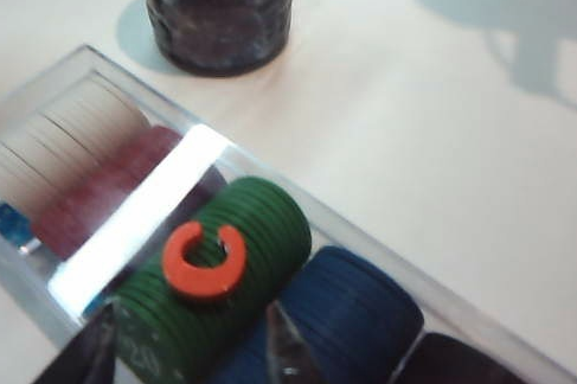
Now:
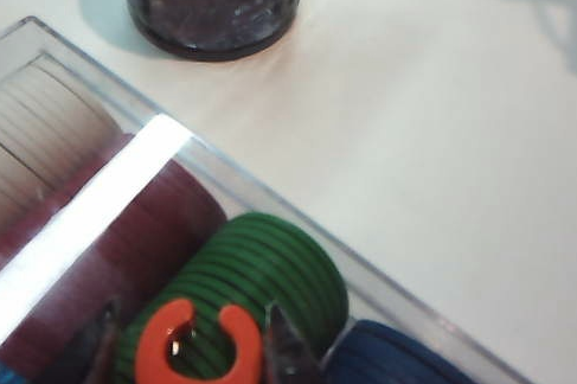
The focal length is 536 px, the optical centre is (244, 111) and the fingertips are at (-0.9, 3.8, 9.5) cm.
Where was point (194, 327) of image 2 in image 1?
[201, 241]
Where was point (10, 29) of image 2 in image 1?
[70, 53]
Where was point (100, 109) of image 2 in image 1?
[135, 109]
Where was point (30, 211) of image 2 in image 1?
[86, 179]
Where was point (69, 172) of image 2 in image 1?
[113, 152]
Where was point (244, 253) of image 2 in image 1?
[236, 199]
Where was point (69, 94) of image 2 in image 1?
[113, 98]
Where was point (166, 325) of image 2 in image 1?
[182, 237]
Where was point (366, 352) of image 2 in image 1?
[329, 267]
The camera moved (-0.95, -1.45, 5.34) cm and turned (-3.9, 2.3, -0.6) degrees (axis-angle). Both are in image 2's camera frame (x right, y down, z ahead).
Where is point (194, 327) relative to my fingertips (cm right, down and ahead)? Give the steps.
In image 1: (201, 241)
Lens distortion: small
Corrected for the turn = (201, 241) rotated by (3.9, -2.3, 0.6) degrees = (179, 203)
Disparity in y = 203 - 327 = -124 px
Pixels from centre = 203 - 111 = 92 px
Depth = (focal length * move down - pixels from centre * move ahead) / disparity = (536 * (-1.45) - 92 * 5.34) / (-124) = (-777.2 - 491.28) / (-124) = -1268.48 / (-124) = 10.2 cm
Right of the camera = (x - centre x) * depth / focal length = (194 - 244) * 10.2 / 536 = -1.0 cm
Down from the camera = (y - centre y) * depth / focal length = (327 - 111) * 10.2 / 536 = 4.1 cm
Offset = (right, down, depth) - fingertips = (-1.0, 4.1, 10.2) - (-0.9, 3.8, 9.5) = (-0.1, 0.3, 0.7) cm
If I closed now, would that point be between the fingertips? yes
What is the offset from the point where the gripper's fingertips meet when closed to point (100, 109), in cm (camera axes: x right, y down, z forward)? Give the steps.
In image 1: (135, 109)
Lens distortion: small
Corrected for the turn = (135, 109) rotated by (3.9, -2.3, 0.6) degrees = (112, 71)
Disparity in y = 71 - 109 = -38 px
Pixels from centre = 71 - 111 = -40 px
Depth = (focal length * move down - pixels from centre * move ahead) / disparity = (536 * (-1.45) - (-40) * 5.34) / (-38) = (-777.2 - (-213.6)) / (-38) = -563.6 / (-38) = 14.8 cm
Right of the camera = (x - centre x) * depth / focal length = (100 - 244) * 14.8 / 536 = -4.0 cm
Down from the camera = (y - centre y) * depth / focal length = (109 - 111) * 14.8 / 536 = -0.1 cm
Offset = (right, down, depth) - fingertips = (-4.0, -0.1, 14.8) - (-0.9, 3.8, 9.5) = (-3.1, -3.9, 5.3) cm
If I closed now, would that point be between the fingertips? no
